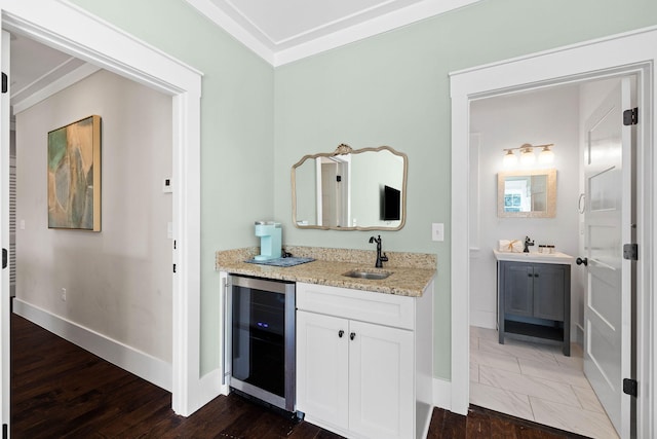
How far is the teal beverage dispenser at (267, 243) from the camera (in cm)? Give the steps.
Edges: (268, 221), (268, 260)
Actual span: about 30.3 cm
Span in the image = 260 - 221 = 39 px
Focal length: about 300 px
Depth = focal length * actual span / span in the image = 300 * 30.3 / 39 = 233.1 cm
